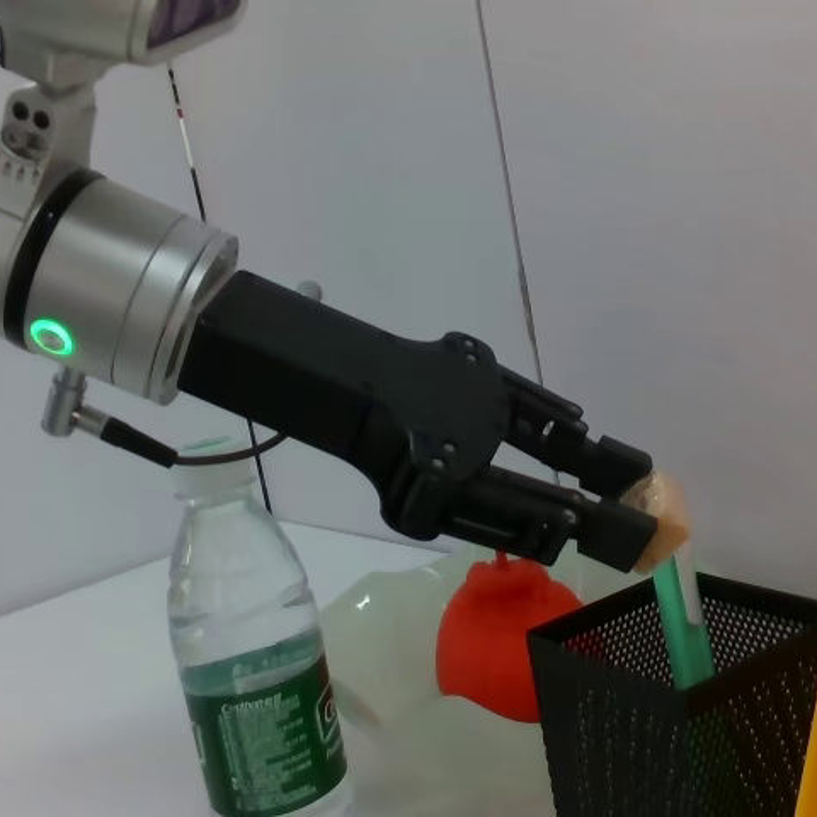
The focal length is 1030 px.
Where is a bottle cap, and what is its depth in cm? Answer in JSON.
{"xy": [198, 480], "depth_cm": 40.4}
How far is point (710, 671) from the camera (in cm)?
35.5
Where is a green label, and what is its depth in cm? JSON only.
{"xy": [269, 744], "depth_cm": 40.6}
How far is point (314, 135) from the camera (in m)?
0.789
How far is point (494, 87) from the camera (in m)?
0.628
